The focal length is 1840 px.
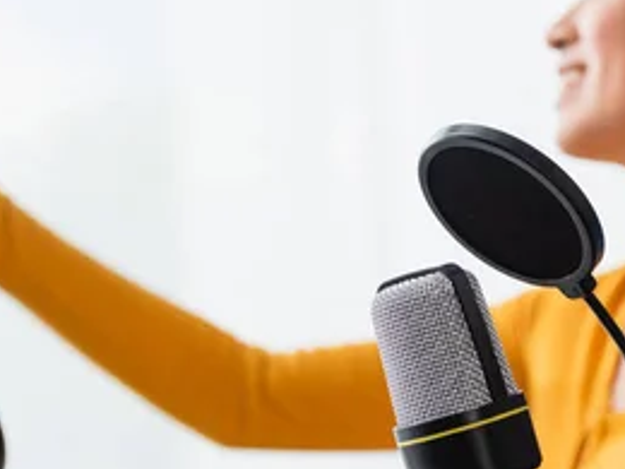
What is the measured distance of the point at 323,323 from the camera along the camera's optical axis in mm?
2881

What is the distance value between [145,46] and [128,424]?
23.4 inches

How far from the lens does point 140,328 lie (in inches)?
77.4

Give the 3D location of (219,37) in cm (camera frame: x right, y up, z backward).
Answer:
(-15, 31, -296)

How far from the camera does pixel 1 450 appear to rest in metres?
1.23

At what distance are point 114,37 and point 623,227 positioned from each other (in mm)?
938

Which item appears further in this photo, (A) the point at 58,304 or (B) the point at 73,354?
(B) the point at 73,354

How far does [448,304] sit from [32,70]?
202cm

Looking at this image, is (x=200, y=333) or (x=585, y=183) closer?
(x=200, y=333)

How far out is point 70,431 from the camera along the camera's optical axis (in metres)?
2.81

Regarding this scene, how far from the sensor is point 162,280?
9.49 feet

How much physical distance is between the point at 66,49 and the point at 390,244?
0.59 m

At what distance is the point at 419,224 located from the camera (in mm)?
2823

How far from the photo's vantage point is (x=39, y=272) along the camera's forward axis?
1.93 meters

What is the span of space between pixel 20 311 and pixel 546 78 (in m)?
0.86

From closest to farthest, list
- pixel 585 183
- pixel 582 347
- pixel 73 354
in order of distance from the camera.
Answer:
pixel 582 347
pixel 585 183
pixel 73 354

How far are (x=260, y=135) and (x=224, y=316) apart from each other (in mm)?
294

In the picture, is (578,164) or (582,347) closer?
(582,347)

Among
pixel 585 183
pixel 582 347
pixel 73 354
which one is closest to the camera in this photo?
pixel 582 347

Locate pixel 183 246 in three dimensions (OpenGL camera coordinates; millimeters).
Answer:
(-204, -19, -2917)

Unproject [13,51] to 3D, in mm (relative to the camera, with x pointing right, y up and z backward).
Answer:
(-457, 278, -2822)

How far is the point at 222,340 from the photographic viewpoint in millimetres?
2021

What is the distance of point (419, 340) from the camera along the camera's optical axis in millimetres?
887
